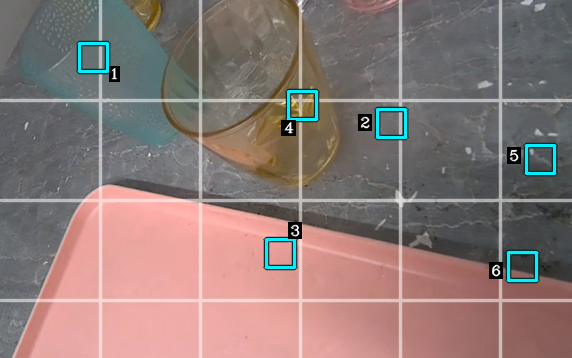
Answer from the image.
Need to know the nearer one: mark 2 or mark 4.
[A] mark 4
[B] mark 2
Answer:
A
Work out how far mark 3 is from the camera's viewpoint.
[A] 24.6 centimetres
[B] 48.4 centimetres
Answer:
A
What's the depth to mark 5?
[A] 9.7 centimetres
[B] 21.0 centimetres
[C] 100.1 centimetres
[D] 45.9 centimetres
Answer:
B
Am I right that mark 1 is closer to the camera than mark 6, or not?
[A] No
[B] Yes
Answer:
A
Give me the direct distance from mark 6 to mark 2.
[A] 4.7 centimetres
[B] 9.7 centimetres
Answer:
B
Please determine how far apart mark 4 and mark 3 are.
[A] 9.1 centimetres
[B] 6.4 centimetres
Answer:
A
